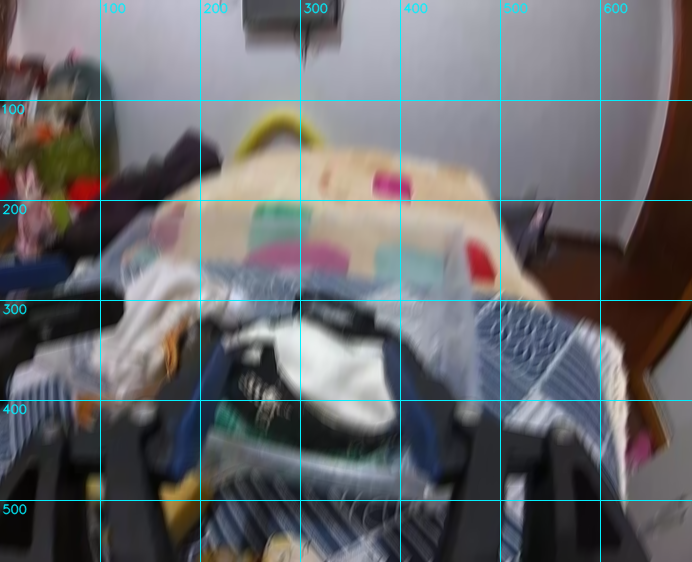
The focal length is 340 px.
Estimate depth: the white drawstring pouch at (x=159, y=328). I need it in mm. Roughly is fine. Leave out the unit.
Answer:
175
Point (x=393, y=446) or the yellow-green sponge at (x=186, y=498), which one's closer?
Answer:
yellow-green sponge at (x=186, y=498)
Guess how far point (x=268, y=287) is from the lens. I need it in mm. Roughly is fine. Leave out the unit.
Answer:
279
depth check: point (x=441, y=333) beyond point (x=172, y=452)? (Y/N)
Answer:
Y.
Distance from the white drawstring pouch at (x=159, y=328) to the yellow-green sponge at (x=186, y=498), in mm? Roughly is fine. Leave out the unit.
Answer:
98
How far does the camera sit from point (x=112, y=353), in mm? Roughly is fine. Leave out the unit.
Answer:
159
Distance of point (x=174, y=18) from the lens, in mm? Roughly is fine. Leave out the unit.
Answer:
1050
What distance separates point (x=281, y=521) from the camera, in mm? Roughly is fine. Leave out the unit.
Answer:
153
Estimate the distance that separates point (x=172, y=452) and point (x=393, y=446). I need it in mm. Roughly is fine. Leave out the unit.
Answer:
136
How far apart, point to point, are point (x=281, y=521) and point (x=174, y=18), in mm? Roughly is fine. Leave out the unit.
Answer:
1748
